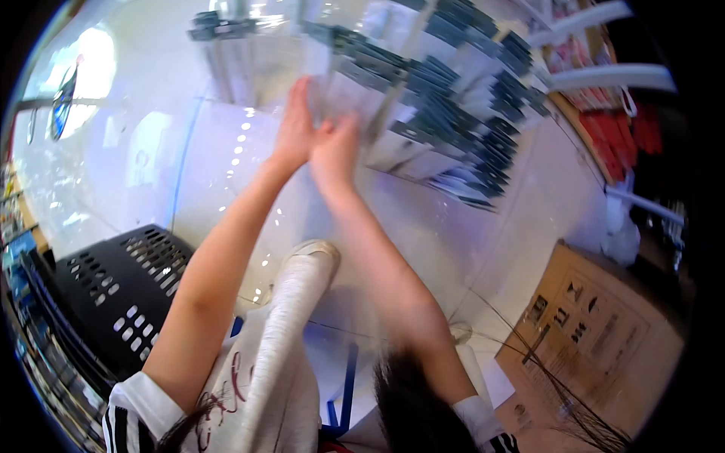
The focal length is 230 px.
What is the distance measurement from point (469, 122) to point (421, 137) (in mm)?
93

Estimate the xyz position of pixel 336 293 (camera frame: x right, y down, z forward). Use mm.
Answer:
(-29, 159, 536)

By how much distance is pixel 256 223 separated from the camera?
0.860 ft

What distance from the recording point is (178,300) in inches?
7.31

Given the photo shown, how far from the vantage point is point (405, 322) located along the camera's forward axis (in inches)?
8.96

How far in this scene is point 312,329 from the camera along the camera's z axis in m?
0.577

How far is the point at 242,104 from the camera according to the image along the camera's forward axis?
14.41 inches

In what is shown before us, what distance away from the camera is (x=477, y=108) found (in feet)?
0.944

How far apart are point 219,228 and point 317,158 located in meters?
0.141

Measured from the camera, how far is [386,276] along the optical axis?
240 mm

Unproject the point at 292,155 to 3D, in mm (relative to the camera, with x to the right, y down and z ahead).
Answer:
(-74, -93, 289)

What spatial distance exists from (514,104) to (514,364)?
795 millimetres

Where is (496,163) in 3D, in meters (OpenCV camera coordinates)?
(0.212, -0.090, 0.277)

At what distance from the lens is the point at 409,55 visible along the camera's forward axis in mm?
223

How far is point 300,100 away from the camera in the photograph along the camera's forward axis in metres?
0.290
